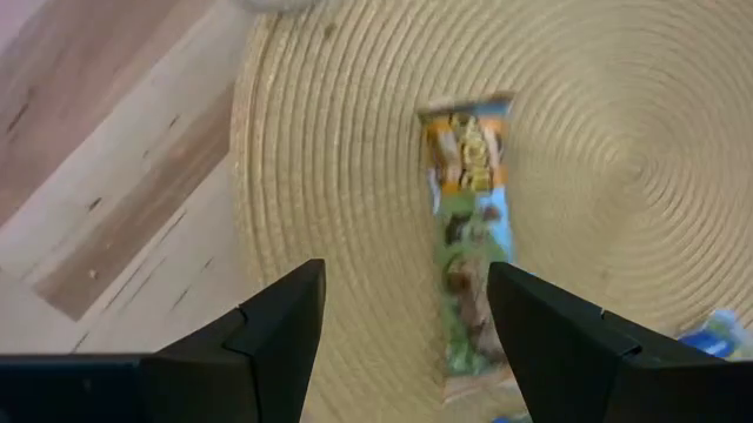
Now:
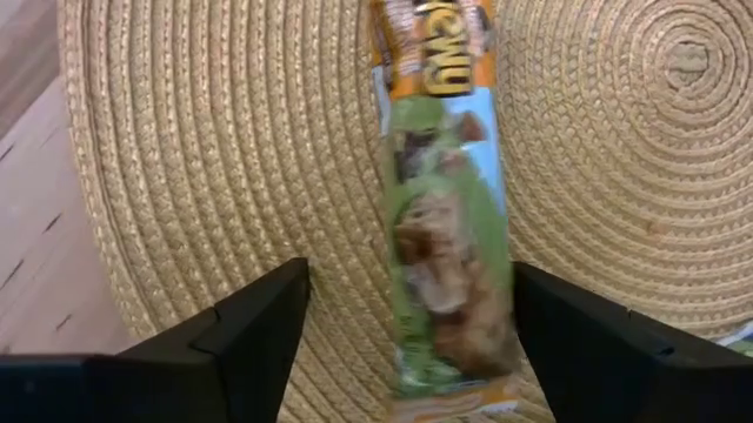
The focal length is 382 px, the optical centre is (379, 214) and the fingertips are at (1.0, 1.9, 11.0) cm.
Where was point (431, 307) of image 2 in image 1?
[468, 321]
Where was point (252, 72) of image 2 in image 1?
[352, 167]
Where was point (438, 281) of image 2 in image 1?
[473, 305]
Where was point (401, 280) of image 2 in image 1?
[449, 304]
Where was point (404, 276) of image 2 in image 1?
[450, 302]
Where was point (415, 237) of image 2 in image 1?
[459, 278]
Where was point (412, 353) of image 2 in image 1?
[458, 349]
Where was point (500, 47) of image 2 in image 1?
[509, 159]
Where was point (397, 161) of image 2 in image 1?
[446, 231]
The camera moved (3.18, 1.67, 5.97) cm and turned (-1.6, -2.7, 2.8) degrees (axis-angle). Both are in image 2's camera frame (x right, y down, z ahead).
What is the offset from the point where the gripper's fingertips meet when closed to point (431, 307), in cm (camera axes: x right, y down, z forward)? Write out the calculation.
Match in image 1: (468, 321)
Lens distortion: small
With the camera's turn undone = (468, 321) rotated by (1.6, 2.7, -2.8) degrees = (491, 306)
Parallax in x = 491 - 431 = 60 px
Pixels from centre = 491 - 379 = 112 px
Depth = (focal length * move right - pixels from centre * move ahead) / parallax = (382 * 3.18 - 112 * 5.97) / 60 = (1214.76 - 668.64) / 60 = 546.12 / 60 = 9.1 cm
Right of the camera = (x - centre x) * depth / focal length = (431 - 379) * 9.1 / 382 = 1.2 cm
Down from the camera = (y - centre y) * depth / focal length = (307 - 214) * 9.1 / 382 = 2.2 cm
Offset = (right, down, depth) - fingertips = (1.2, 2.2, 9.1) - (1.0, 1.9, 11.0) = (0.2, 0.3, -1.9) cm
Is that point where the fingertips would close? yes
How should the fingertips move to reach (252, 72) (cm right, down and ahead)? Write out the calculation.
Match in image 1: (352, 167)
Lens distortion: small
With the camera's turn undone = (352, 167) rotated by (1.6, 2.7, -2.8) degrees = (367, 157)
Parallax in x = 367 - 252 = 115 px
Pixels from centre = 367 - 379 = -12 px
Depth = (focal length * move right - pixels from centre * move ahead) / parallax = (382 * 3.18 - (-12) * 5.97) / 115 = (1214.76 - (-71.64)) / 115 = 1286.4 / 115 = 11.2 cm
Right of the camera = (x - centre x) * depth / focal length = (252 - 379) * 11.2 / 382 = -3.7 cm
Down from the camera = (y - centre y) * depth / focal length = (72 - 214) * 11.2 / 382 = -4.2 cm
Offset = (right, down, depth) - fingertips = (-3.7, -4.2, 11.2) - (1.0, 1.9, 11.0) = (-4.7, -6.1, 0.2) cm
Is that point where the fingertips would close? no
